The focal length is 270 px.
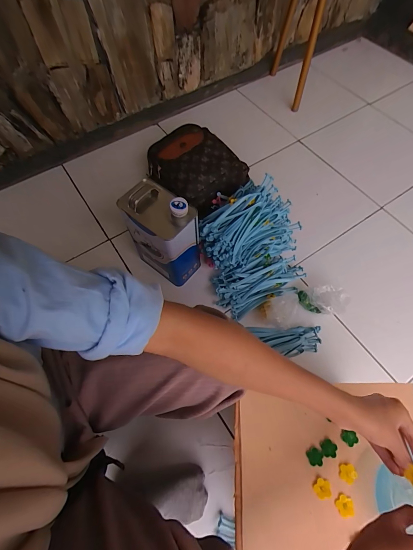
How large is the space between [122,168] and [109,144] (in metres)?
0.085

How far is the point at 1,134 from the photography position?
2.636 ft

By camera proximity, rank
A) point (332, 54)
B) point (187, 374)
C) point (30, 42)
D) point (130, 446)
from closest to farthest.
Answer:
point (187, 374) < point (130, 446) < point (30, 42) < point (332, 54)

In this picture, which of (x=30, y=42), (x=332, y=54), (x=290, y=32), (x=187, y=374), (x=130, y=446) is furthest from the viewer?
(x=332, y=54)

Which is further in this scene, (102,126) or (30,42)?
(102,126)

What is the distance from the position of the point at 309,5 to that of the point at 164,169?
0.909 metres

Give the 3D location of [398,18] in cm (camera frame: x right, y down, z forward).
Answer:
(81.9, -109.3, 116.7)

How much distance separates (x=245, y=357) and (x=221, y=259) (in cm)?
44.2

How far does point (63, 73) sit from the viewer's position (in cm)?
78.4

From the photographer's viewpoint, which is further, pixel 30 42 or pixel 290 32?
pixel 290 32

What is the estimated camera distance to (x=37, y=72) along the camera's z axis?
754 millimetres

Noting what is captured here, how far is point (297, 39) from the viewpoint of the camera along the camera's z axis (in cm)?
115.1

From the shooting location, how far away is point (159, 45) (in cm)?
88.8

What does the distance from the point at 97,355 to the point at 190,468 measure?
1.545ft

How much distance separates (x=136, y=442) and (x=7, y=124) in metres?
0.935

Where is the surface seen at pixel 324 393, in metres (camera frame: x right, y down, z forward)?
(0.127, 0.128, 0.295)

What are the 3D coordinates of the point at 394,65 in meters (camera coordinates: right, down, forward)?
(0.807, -0.902, 1.176)

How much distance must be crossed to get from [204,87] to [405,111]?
81.7 centimetres

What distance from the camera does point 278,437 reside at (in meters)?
0.406

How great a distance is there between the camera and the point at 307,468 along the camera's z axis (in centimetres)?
38.8

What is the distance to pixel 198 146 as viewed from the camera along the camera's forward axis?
2.536 ft

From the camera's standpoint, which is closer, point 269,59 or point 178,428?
point 178,428

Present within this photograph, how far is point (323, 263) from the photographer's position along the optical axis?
80.6 centimetres
